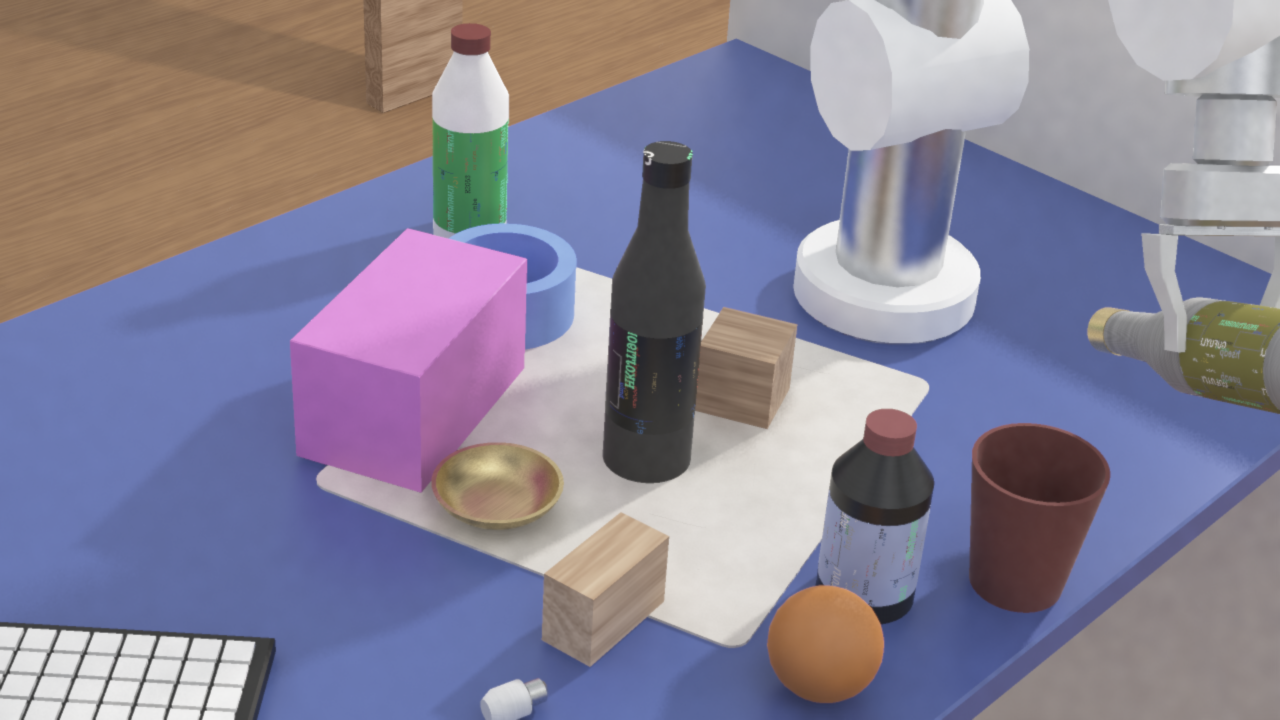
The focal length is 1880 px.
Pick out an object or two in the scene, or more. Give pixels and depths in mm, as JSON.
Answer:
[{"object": "bottle", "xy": [878, 516], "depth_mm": 1101}]

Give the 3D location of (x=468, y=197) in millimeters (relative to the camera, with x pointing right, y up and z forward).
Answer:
(-133, 126, 1464)

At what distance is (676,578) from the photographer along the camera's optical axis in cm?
117.1

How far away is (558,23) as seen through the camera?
3.764m

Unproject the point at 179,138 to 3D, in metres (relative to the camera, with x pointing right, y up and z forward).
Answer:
(-0.800, 0.385, 3.270)

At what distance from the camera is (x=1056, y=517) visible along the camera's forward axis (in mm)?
1109

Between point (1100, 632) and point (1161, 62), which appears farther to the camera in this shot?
point (1100, 632)

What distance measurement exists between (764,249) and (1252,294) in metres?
0.390

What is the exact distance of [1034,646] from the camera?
3.755ft

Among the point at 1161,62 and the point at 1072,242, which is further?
the point at 1072,242

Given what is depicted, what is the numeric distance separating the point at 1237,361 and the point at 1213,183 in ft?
0.347

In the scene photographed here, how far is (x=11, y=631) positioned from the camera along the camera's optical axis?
42.40 inches

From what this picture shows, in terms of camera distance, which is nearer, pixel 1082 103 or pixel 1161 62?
pixel 1161 62

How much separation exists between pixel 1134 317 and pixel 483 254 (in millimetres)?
438

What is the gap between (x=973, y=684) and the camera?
1.109m

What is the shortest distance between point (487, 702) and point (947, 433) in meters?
0.428

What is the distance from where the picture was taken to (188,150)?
323.5 cm

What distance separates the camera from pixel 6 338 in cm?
135.4
